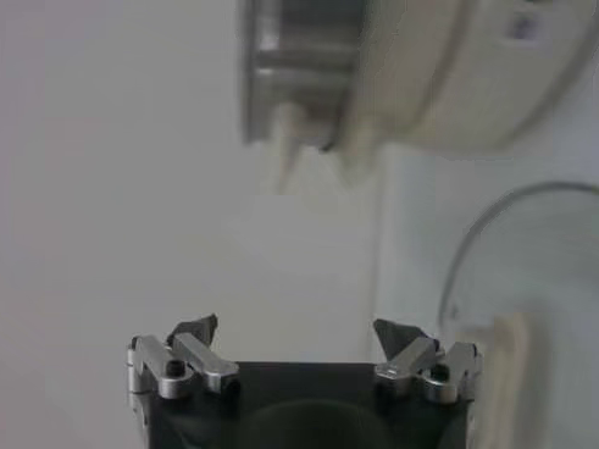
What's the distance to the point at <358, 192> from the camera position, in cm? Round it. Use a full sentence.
From the lens, the point at <358, 192> is about 67 cm away.

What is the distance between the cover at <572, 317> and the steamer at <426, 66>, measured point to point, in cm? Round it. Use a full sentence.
Measured in 3D, the distance from the cover at <572, 317> to the steamer at <426, 66> is 19 cm.

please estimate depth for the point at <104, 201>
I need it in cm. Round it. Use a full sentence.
The point at <104, 201> is at a depth of 64 cm.

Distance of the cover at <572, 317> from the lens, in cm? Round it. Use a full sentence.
The cover at <572, 317> sits 27 cm from the camera.

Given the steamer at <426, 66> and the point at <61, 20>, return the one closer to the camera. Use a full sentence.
Between the steamer at <426, 66> and the point at <61, 20>, the one closer to the camera is the steamer at <426, 66>.

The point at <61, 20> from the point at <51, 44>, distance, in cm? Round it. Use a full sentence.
The estimated distance from the point at <51, 44> to the point at <61, 20> is 4 cm.

